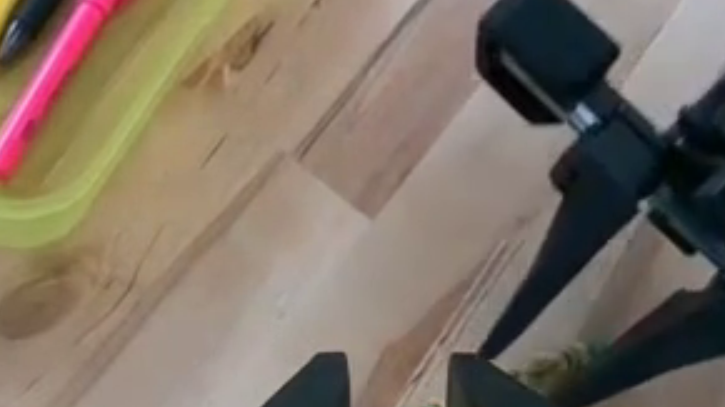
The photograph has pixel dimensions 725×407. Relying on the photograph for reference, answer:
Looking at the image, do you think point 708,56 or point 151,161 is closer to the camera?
point 151,161

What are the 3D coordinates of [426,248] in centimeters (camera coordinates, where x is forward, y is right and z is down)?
(30.2, 2.3, 1.7)

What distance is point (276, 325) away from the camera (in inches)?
10.59

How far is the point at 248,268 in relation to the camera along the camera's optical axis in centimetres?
27.5

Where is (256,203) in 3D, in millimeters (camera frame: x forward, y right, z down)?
(288, -38, 0)

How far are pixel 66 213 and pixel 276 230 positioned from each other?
0.07m

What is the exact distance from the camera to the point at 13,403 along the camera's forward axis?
0.23 m

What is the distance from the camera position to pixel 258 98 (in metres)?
0.31

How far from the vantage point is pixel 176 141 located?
289 mm

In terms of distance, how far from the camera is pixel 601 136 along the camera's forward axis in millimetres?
250

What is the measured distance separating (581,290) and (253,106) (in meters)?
0.14

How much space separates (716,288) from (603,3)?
191mm

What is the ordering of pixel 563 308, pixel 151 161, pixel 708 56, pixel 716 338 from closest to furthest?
1. pixel 716 338
2. pixel 151 161
3. pixel 563 308
4. pixel 708 56

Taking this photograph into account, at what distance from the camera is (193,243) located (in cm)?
27.3

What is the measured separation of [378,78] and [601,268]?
0.383 feet

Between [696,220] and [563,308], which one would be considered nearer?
[696,220]

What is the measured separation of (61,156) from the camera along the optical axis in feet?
0.89

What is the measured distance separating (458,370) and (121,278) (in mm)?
183

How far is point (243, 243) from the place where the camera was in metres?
0.28

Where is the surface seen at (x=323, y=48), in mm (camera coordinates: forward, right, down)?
(329, -16, -62)

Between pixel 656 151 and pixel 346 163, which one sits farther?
pixel 346 163

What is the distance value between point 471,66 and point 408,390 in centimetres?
14.7

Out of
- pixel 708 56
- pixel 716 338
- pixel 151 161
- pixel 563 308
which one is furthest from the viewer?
pixel 708 56
